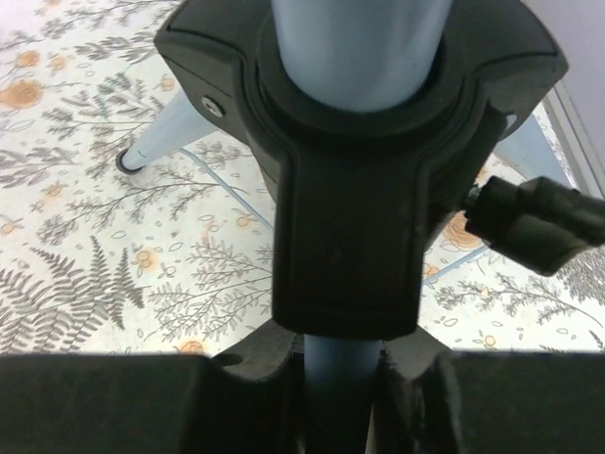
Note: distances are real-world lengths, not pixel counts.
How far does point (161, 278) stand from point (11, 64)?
24.8cm

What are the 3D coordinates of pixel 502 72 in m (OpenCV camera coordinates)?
(0.035, -0.027, 0.071)

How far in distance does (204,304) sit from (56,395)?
0.293m

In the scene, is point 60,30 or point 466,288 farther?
point 60,30

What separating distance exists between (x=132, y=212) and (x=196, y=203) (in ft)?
0.163

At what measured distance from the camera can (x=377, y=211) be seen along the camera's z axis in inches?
2.42

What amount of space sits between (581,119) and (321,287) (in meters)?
0.428

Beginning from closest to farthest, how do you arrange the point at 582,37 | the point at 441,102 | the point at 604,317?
the point at 441,102
the point at 604,317
the point at 582,37

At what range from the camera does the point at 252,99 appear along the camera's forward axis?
69 mm

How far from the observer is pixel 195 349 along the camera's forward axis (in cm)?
30.7

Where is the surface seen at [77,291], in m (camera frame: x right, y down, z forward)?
(-0.163, 0.047, 0.324)

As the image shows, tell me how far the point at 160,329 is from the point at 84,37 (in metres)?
0.283

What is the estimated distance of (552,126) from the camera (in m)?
0.372

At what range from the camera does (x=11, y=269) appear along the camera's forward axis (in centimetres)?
33.0

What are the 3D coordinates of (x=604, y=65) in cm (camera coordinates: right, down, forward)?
(28.6, -15.4, 37.2)

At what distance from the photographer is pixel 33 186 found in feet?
1.163

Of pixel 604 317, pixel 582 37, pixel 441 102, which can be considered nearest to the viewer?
pixel 441 102

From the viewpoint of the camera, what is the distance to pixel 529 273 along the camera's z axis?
0.320 meters

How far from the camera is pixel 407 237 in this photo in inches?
2.39

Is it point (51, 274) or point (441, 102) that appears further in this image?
point (51, 274)

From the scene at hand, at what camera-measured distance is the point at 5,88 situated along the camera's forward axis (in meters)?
0.388

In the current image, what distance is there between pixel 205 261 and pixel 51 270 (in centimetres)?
11.2
